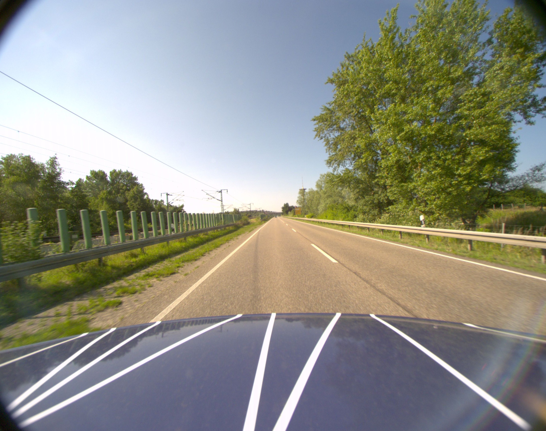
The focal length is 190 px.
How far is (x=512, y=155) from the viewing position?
1368cm

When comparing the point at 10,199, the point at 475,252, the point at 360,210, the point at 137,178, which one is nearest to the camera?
the point at 475,252

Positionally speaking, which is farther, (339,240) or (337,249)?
(339,240)

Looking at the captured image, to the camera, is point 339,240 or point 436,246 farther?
point 339,240

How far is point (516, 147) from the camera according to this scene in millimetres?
12675

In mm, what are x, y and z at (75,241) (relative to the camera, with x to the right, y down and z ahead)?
(-12005, 1458, 11605)

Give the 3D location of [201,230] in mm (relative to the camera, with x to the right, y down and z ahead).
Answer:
(-5323, 977, 14051)

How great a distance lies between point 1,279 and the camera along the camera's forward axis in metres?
3.77

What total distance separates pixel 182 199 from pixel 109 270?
4118cm

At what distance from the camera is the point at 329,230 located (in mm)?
18805

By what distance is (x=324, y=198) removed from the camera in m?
43.6

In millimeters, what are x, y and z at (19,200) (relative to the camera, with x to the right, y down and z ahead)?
(-37114, -2479, 27961)

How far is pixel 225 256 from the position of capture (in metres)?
8.09

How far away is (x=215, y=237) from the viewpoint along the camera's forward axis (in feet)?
52.6

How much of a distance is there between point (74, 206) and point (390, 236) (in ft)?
172

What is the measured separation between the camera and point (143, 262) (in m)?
7.46

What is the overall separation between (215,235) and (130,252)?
9356 mm

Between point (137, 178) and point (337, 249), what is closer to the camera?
point (337, 249)

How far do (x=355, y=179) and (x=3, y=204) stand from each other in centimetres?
4823

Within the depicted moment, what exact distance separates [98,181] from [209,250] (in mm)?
87958

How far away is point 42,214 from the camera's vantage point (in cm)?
3131

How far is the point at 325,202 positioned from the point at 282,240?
98.1 ft

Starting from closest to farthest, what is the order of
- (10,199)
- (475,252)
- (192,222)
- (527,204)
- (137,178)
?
(475,252)
(192,222)
(10,199)
(527,204)
(137,178)
